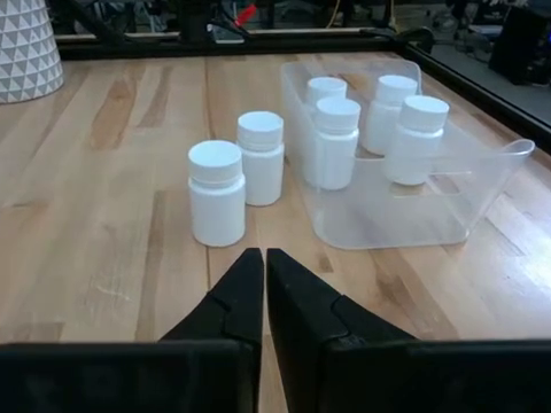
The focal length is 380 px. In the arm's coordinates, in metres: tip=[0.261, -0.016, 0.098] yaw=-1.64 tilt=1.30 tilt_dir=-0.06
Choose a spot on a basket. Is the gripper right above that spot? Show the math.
Basket: at (375, 210)
Spot straight below the gripper: below the picture
Error right in the picture ≈ 0.080 m
Error up in the picture ≈ 0.124 m
Picture right, in the arm's axes = (cos(yaw), sin(yaw)) = (cos(-1.64), sin(-1.64)) = (-0.069, -0.998)
Picture up, in the arm's axes = (-sin(yaw), cos(yaw)) = (0.998, -0.069)
Move = error right × picture right + error up × picture up = 0.080 × (-0.069, -0.998) + 0.124 × (0.998, -0.069) = (0.118, -0.088) m
Goal = tip + move = (0.261, -0.016) + (0.118, -0.088) = (0.379, -0.104) m
Length of the move = √(0.118² + (-0.088)²) = 0.147 m
Lined up (within 0.02 m)? 0.147 ≥ 0.02, so no
